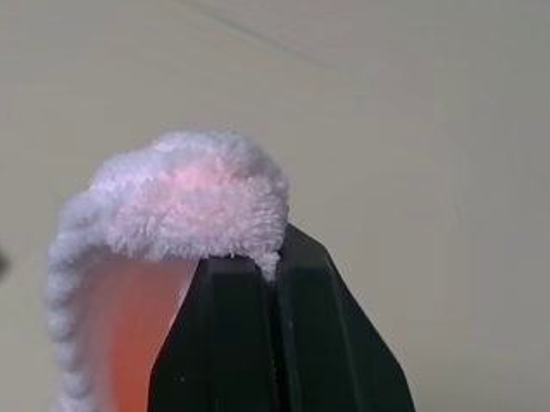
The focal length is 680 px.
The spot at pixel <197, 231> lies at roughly 4.7 inches from the camera.
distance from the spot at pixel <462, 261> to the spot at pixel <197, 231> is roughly 11.0 inches
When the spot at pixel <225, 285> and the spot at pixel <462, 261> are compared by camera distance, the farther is the spot at pixel <462, 261>.
